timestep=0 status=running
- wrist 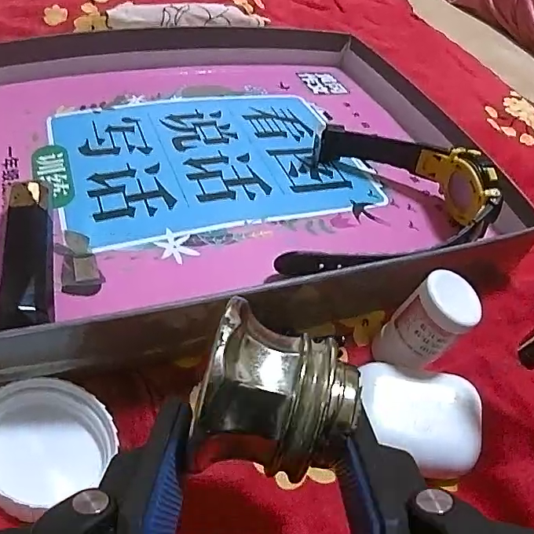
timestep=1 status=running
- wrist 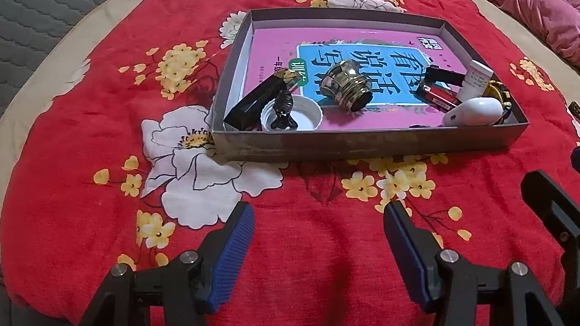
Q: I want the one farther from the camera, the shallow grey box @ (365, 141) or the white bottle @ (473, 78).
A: white bottle
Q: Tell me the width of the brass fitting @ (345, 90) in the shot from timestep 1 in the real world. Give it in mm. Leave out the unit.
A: 45
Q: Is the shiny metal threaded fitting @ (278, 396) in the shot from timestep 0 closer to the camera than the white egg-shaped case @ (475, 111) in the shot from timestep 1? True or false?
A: True.
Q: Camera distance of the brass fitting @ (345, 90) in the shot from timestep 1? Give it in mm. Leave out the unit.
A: 209
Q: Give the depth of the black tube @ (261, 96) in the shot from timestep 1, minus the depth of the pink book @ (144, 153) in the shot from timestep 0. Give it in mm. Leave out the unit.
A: -32
